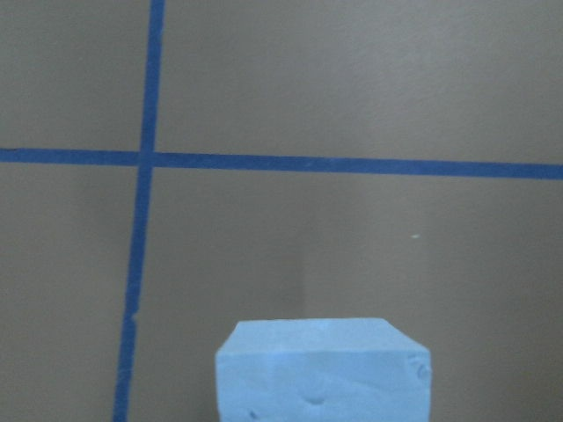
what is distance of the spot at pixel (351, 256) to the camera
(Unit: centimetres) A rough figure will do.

25 centimetres

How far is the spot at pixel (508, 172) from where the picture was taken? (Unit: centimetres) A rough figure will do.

25 centimetres

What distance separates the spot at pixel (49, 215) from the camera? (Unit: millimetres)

259 millimetres

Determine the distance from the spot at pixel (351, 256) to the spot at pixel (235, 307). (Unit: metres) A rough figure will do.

0.08 metres

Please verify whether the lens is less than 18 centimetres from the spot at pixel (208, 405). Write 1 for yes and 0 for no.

0

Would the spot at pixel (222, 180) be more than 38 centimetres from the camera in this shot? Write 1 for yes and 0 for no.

0

